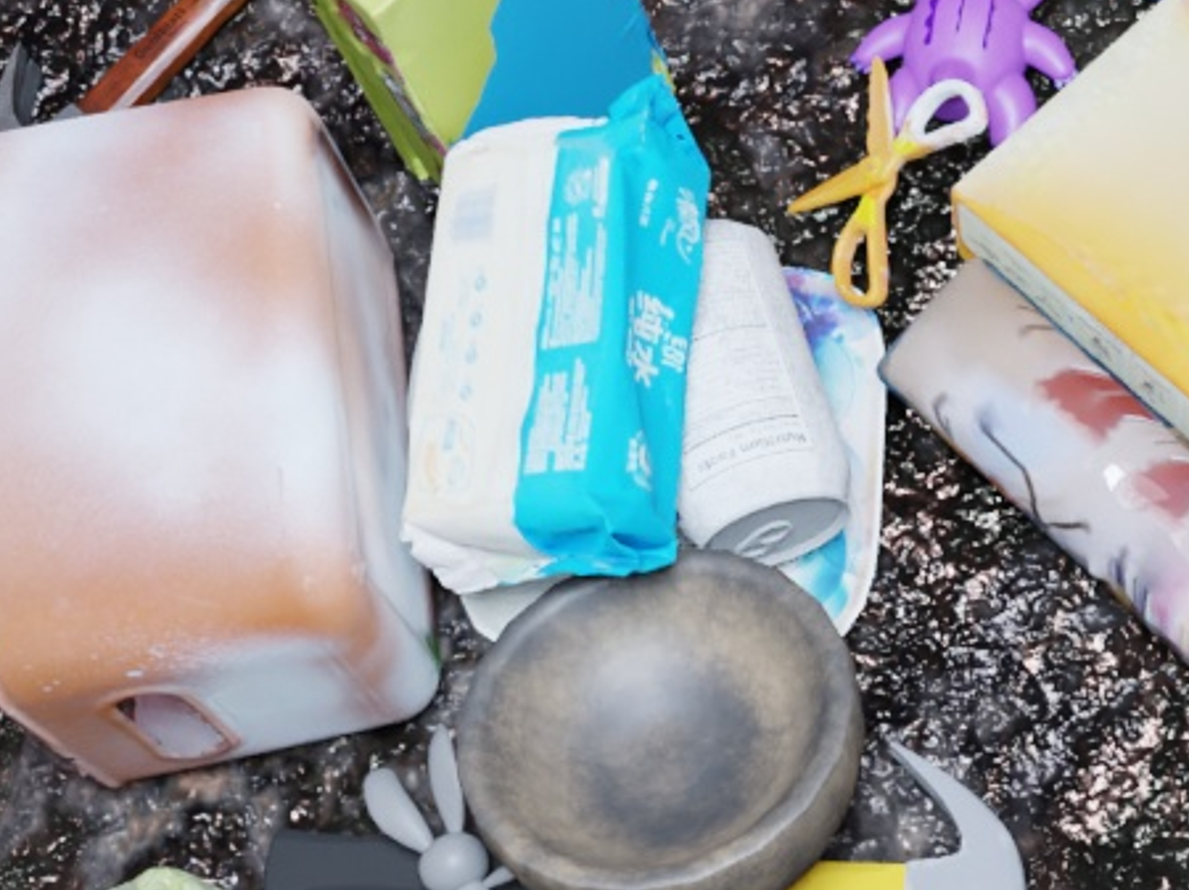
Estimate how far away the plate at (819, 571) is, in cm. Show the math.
Edge pixels: (828, 274), (478, 633)
Actual size across the view ≈ 22.2 cm
Apparent size = sqrt((828 - 478)^2 + (633 - 274)^2) = 501 px
Focal length ≈ 2420 px
Distance from the camera = focal length * actual size / apparent size = 2420 * 22.2 / 501 = 107.2 cm
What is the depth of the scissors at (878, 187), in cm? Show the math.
Edge pixels: (965, 80), (840, 298)
Actual size across the view ≈ 11.1 cm
Apparent size = sqrt((965 - 840)^2 + (298 - 80)^2) = 251 px
Distance from the camera = focal length * actual size / apparent size = 2420 * 11.1 / 251 = 107.0 cm
